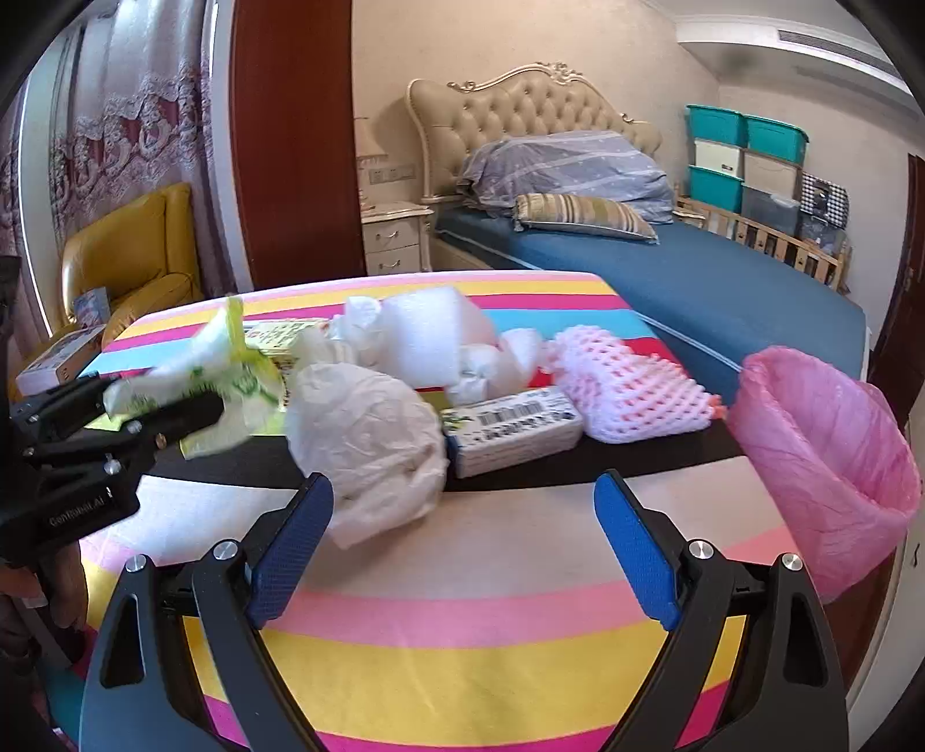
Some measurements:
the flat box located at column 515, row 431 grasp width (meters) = 0.038
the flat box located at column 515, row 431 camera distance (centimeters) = 18.5
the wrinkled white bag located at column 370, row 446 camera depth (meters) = 0.145
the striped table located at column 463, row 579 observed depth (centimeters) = 14.3
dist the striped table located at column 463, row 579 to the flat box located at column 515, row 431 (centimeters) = 8.0
